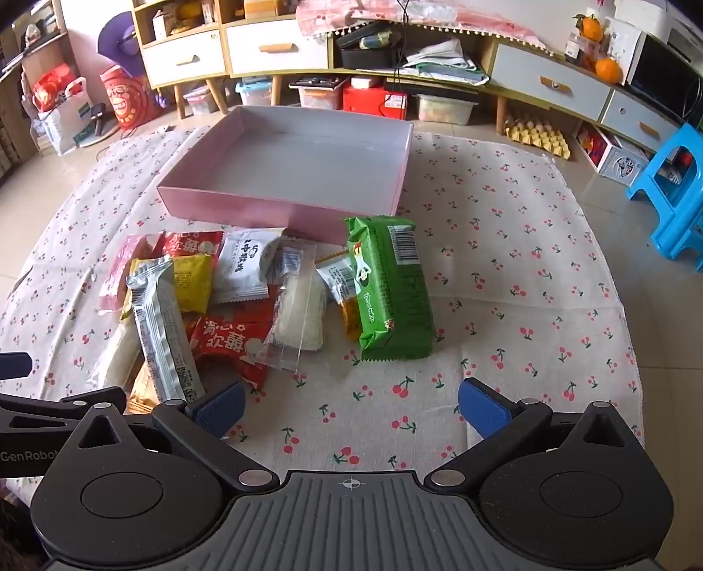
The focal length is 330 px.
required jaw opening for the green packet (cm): 5.3
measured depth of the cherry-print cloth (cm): 29.7
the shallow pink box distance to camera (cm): 27.9
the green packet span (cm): 10.8
